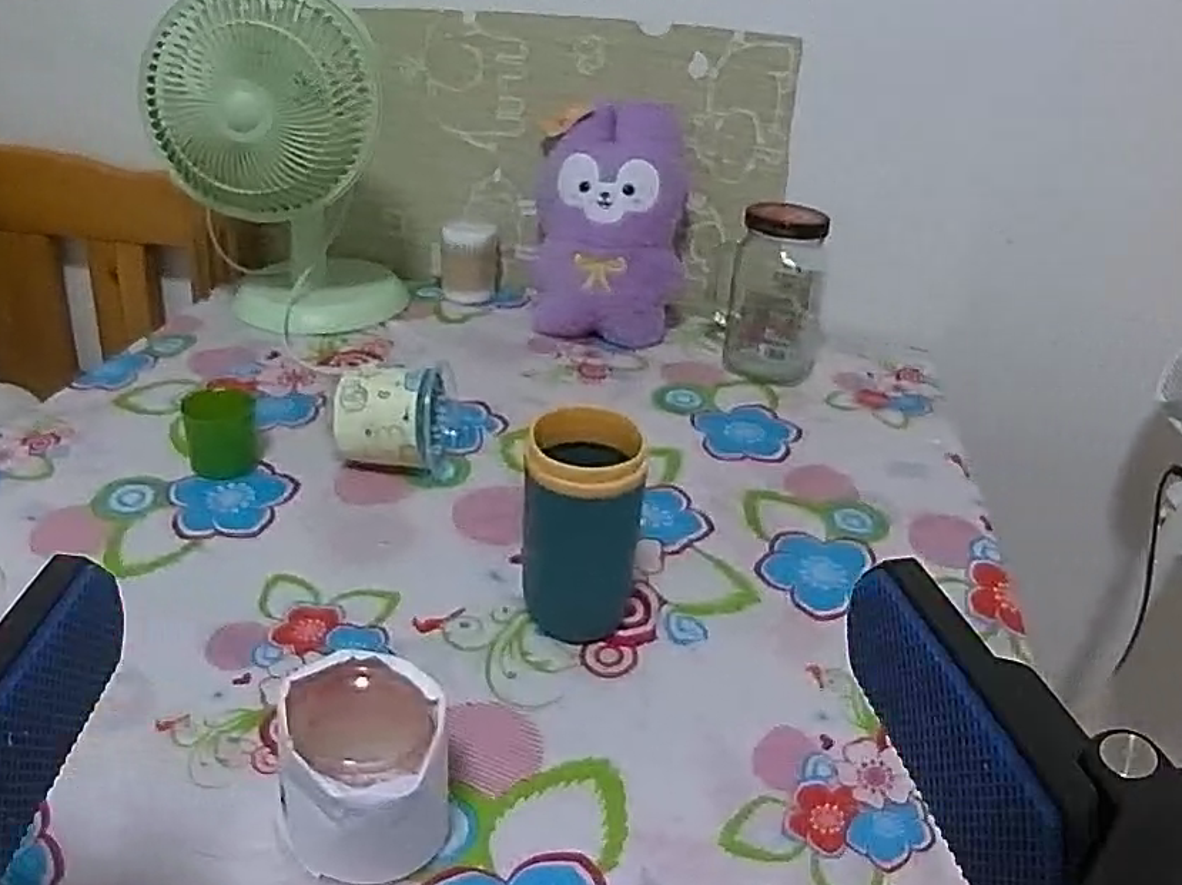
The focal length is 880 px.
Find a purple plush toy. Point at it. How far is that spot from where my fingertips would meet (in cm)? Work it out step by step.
Where the fingertips would meet: pixel (491, 557), depth ≈ 12.9 cm
Purple plush toy: pixel (612, 188), depth ≈ 77.3 cm
Forward = object depth − fingertip depth = 77.3 − 12.9 = 64.4 cm
Right of the fingertips ≈ 11.3 cm
Down from the fingertips ≈ -14.9 cm
Straight-line distance = √(forward² + right² + down²) = √(64.4² + 11.3² + (-14.9)²) = 67.1 cm
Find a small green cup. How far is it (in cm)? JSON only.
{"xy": [216, 421], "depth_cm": 54.9}
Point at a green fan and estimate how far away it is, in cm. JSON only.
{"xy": [255, 73], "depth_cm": 68.2}
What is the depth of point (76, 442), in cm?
59.5
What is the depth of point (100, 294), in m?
1.032
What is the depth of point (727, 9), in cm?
76.5
